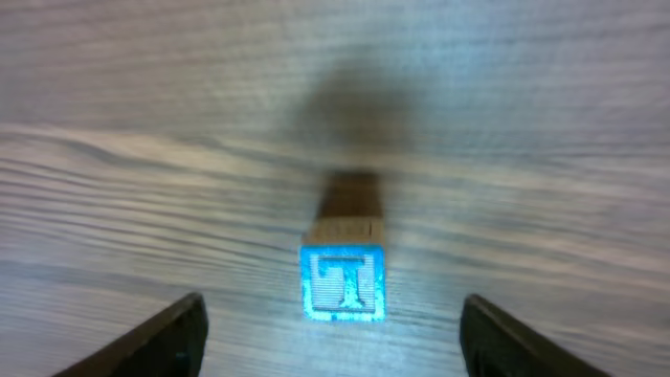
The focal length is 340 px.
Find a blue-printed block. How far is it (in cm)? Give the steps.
Location: (342, 267)
Edge pixels: (302, 283), (384, 283)
Apparent span = 384 − 302 = 82 px
True span ≈ 2.8 cm
Depth = focal length × true span ÷ apparent span = 340 × 2.8 ÷ 82 = 11.6 cm
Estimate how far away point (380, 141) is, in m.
0.136
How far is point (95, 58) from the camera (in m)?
0.144
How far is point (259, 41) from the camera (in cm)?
13.4
